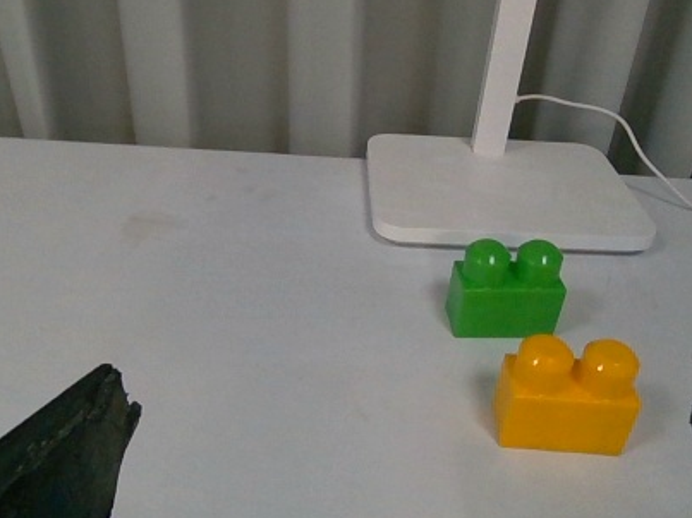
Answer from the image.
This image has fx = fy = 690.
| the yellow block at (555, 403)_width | 2.7 inches. |
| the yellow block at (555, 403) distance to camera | 13.1 inches. |
